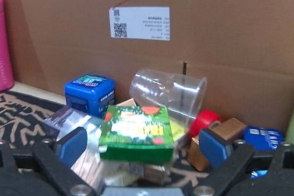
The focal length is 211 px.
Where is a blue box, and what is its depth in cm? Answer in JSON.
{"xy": [263, 136], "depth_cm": 22.4}
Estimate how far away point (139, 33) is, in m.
0.25
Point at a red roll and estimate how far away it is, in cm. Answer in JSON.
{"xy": [206, 122], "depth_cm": 22.4}
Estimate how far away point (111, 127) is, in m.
0.17
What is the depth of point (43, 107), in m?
0.31
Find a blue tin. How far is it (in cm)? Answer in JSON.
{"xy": [91, 96], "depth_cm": 25.5}
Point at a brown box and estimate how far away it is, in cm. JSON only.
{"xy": [226, 130], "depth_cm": 22.3}
